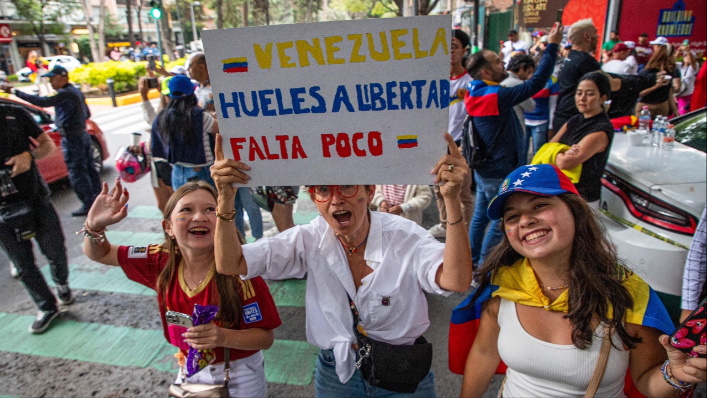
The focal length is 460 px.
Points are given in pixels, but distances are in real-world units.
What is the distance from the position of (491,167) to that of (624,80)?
2907mm

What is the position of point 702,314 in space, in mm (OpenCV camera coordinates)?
(966, 320, 1261)

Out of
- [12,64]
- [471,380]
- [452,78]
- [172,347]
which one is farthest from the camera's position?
[12,64]

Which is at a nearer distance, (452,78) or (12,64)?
(452,78)

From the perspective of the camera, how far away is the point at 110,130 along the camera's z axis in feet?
40.5

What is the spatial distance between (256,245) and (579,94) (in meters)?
2.74

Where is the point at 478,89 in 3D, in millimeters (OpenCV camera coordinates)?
(1079, -945, 3951)

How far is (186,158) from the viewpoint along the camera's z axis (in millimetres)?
4312

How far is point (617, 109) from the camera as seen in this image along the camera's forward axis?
578 cm

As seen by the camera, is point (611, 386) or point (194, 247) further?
point (194, 247)

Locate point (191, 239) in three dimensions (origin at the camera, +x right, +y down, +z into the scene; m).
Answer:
(-0.76, 0.19, 2.14)

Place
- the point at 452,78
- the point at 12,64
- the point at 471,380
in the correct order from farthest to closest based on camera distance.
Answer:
the point at 12,64 → the point at 452,78 → the point at 471,380

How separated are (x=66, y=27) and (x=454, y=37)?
30136mm

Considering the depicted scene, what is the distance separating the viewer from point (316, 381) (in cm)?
204

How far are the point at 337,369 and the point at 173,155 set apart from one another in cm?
314

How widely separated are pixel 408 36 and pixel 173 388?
1.88 meters

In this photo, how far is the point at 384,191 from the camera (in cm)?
418

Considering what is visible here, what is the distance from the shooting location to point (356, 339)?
1.89 meters

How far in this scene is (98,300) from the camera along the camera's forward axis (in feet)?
14.3

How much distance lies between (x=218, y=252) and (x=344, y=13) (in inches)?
1884

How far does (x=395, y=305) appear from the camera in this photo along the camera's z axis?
1834 millimetres

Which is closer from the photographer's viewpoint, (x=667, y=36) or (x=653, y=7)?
(x=653, y=7)

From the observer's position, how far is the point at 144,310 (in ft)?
13.8
